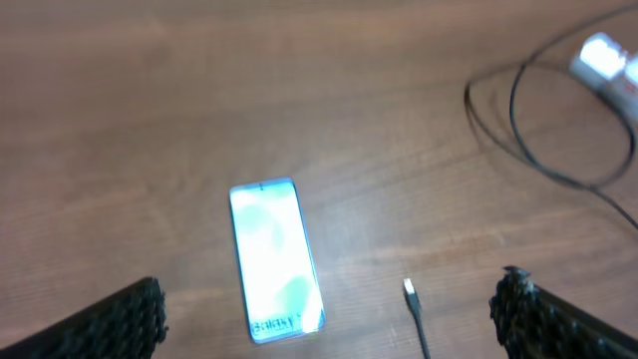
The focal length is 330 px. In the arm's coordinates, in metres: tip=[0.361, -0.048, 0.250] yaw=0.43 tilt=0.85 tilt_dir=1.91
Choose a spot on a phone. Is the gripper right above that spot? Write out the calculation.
Phone: at (282, 295)
Where the gripper would land: (289, 307)
Error right in the image: about -0.008 m
Error up in the image: about 0.011 m
Image right, in the arm's axes = (cos(yaw), sin(yaw)) = (cos(0.43), sin(0.43)) = (0.909, 0.417)
Image up, in the arm's axes = (-sin(yaw), cos(yaw)) = (-0.417, 0.909)
Move = error right * image right + error up * image up = -0.008 * (0.909, 0.417) + 0.011 * (-0.417, 0.909) = (-0.012, 0.007) m
New position = tip + move = (0.361, -0.048) + (-0.012, 0.007) = (0.349, -0.041) m
Distance to move = sqrt((-0.012)^2 + 0.007^2) = 0.014 m
Lined up (within 0.02 m)? 0.014 < 0.02, so yes
